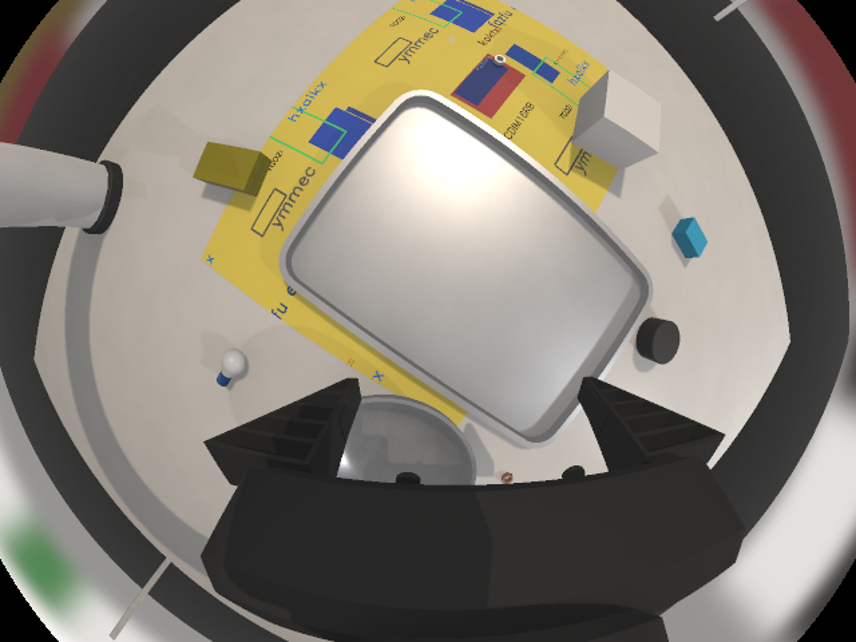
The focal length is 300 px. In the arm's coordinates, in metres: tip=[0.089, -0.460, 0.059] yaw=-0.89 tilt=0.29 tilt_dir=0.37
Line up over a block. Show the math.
Block: at (618, 122)
Spot straight below the gripper: (443, 330)
Error right in the image ≈ 0.127 m
Error up in the image ≈ 0.160 m
Image right, in the arm's axes = (cos(yaw), sin(yaw)) = (cos(-0.89), sin(-0.89)) = (0.629, -0.777)
Image up, in the arm's axes = (-sin(yaw), cos(yaw)) = (0.777, 0.629)
Move = error right × image right + error up × image up = 0.127 × (0.629, -0.777) + 0.160 × (0.777, 0.629) = (0.204, 0.002) m
Target = tip + move = (0.089, -0.460) + (0.204, 0.002) = (0.293, -0.458) m
Distance to move = √(0.204² + 0.002²) = 0.204 m
Lined up before moving (within 0.02 m)? 0.204 ≥ 0.02, so no
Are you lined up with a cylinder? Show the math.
Cylinder: at (658, 340)
Spot straight below the gripper: (443, 330)
Error right in the image ≈ 0.191 m
Error up in the image ≈ -0.009 m
Image right, in the arm's axes = (cos(yaw), sin(yaw)) = (cos(-0.89), sin(-0.89)) = (0.629, -0.777)
Image up, in the arm's axes = (-sin(yaw), cos(yaw)) = (0.777, 0.629)
Move = error right × image right + error up × image up = 0.191 × (0.629, -0.777) + (-0.009) × (0.777, 0.629) = (0.113, -0.154) m
Target = tip + move = (0.089, -0.460) + (0.113, -0.154) = (0.202, -0.614) m
Distance to move = √(0.113² + (-0.154)²) = 0.191 m
Lined up (within 0.02 m)? 0.191 ≥ 0.02, so no
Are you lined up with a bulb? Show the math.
Bulb: at (230, 365)
Spot straight below the gripper: (443, 330)
Error right in the image ≈ -0.172 m
Error up in the image ≈ -0.024 m
Image right, in the arm's axes = (cos(yaw), sin(yaw)) = (cos(-0.89), sin(-0.89)) = (0.629, -0.777)
Image up, in the arm's axes = (-sin(yaw), cos(yaw)) = (0.777, 0.629)
Move = error right × image right + error up × image up = -0.172 × (0.629, -0.777) + (-0.024) × (0.777, 0.629) = (-0.127, 0.119) m
Target = tip + move = (0.089, -0.460) + (-0.127, 0.119) = (-0.038, -0.341) m
Distance to move = √((-0.127)² + 0.119²) = 0.174 m
Lined up (within 0.02 m)? 0.174 ≥ 0.02, so no
